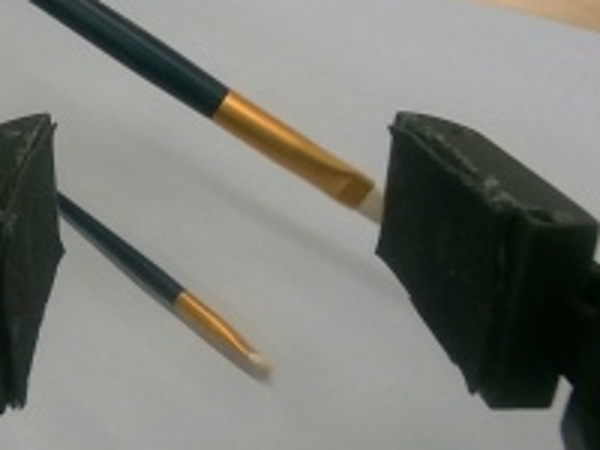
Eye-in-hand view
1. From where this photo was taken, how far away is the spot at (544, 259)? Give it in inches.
3 inches
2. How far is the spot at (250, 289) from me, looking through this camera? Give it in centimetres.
25 centimetres
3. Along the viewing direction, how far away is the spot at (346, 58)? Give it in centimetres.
37 centimetres
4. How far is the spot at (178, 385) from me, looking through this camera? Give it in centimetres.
22 centimetres
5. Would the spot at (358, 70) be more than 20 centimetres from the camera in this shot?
Yep
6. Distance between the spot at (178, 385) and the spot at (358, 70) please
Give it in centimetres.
21 centimetres
